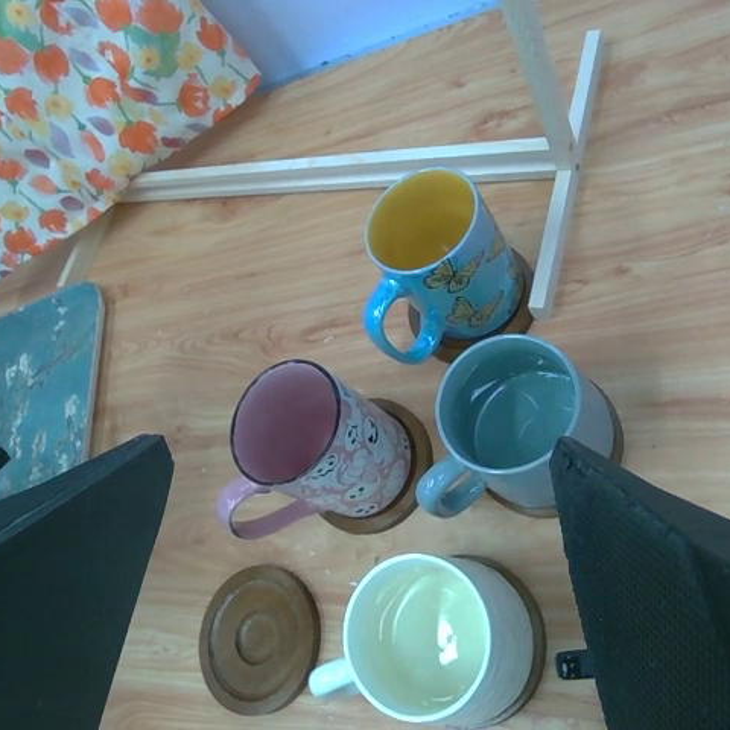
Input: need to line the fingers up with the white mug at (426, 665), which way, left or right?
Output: right
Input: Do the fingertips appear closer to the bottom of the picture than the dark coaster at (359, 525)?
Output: no
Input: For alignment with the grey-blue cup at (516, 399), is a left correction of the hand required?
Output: no
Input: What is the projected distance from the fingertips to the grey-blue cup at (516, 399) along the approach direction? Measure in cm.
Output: 20.6
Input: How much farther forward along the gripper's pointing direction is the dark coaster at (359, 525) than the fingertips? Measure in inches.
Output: 5.9
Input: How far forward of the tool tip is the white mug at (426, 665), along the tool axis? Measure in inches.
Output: 1.9
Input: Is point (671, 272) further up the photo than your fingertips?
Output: yes
